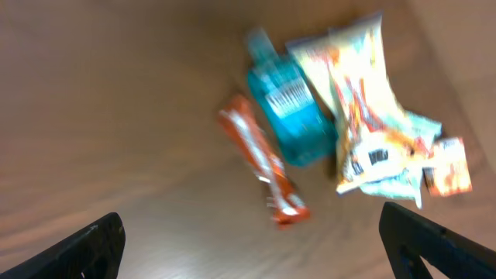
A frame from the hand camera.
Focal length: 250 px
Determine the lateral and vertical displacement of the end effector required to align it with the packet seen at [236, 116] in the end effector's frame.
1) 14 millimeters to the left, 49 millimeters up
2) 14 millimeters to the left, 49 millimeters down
2
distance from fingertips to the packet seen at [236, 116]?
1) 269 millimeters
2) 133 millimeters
1
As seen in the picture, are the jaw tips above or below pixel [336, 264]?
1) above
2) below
1
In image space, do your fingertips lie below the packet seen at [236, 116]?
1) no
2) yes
2
